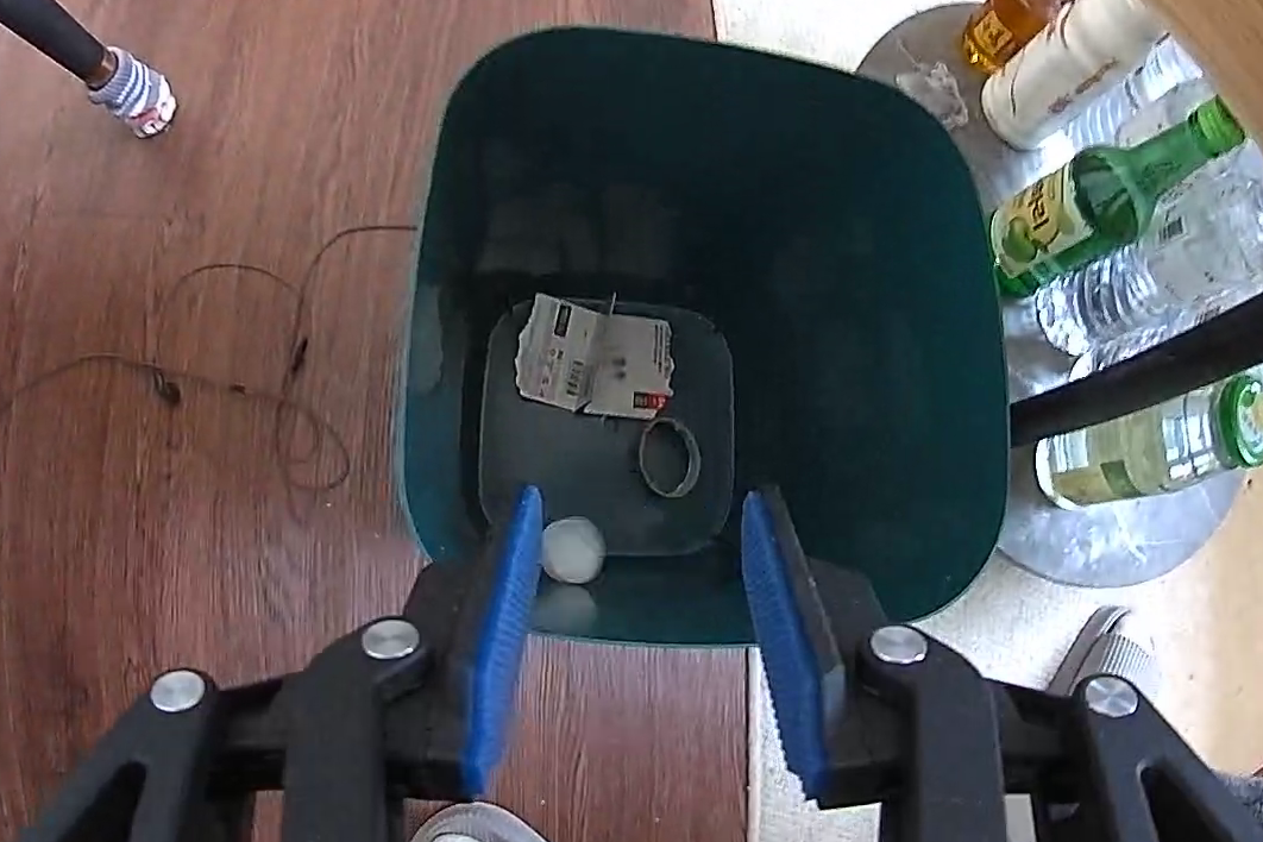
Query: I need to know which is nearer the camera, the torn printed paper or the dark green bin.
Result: Between the torn printed paper and the dark green bin, the one more in the foreground is the dark green bin.
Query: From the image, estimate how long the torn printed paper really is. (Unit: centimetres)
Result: Measured end to end, the torn printed paper is approximately 11.0 cm.
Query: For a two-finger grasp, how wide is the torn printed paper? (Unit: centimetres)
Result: Measured across, the torn printed paper comes to 7.4 cm.
